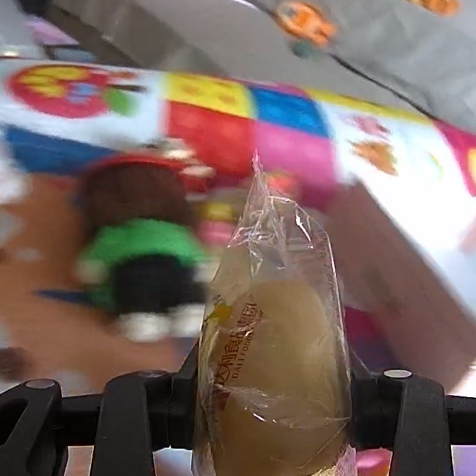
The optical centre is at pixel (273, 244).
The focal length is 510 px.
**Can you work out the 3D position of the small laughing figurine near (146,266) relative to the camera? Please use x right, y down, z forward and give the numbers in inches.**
-2.6, 0.8, 10.5

